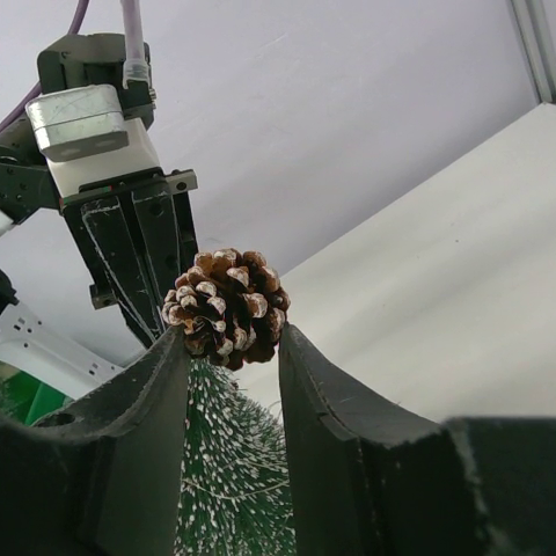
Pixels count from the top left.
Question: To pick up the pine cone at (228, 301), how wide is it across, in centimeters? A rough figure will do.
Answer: Roughly 4 centimeters.

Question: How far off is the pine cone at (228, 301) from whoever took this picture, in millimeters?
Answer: Maybe 147 millimeters.

